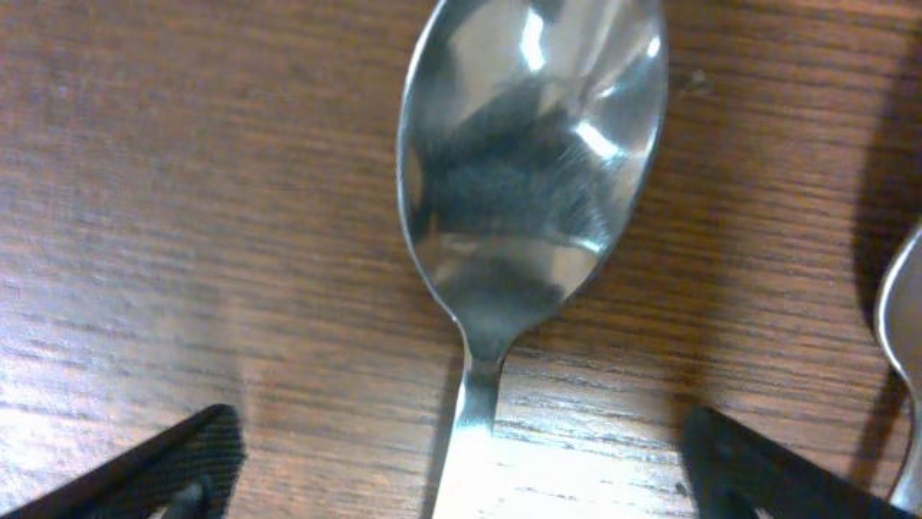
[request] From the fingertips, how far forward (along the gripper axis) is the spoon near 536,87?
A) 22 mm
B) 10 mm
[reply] B
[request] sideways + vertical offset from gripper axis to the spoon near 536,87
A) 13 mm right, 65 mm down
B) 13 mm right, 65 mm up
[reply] B
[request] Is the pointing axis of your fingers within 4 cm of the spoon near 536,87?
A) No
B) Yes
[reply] A
